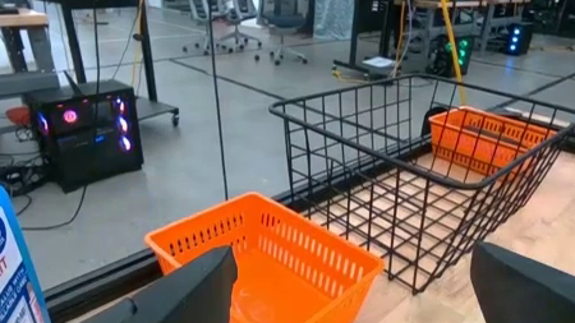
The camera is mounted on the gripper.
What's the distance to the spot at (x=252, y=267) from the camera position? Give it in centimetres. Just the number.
37

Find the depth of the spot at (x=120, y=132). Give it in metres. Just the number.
2.17

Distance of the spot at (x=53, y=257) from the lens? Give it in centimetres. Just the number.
161

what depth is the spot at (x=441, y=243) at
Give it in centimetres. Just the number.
40

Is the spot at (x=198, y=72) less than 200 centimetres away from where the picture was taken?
no

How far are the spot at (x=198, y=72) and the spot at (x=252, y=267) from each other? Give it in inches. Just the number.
148

